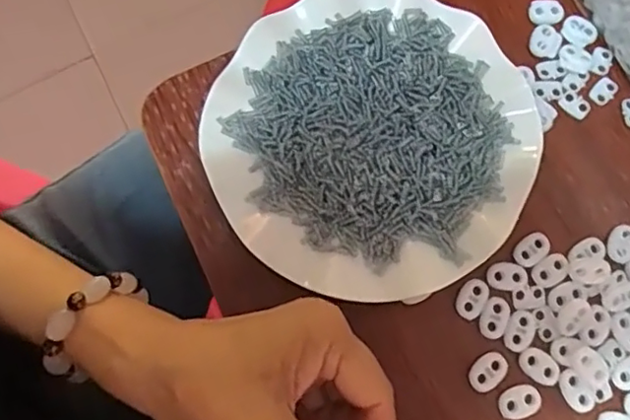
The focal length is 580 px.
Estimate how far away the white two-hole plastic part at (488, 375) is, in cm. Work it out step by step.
Opposite edges: (503, 355), (473, 389)
True size ≈ 2.4 cm
Size in pixels = √((503 − 473)² + (389 − 355)²) = 45 px
Depth = focal length × true size / size in pixels = 580 × 2.4 / 45 = 30.9 cm
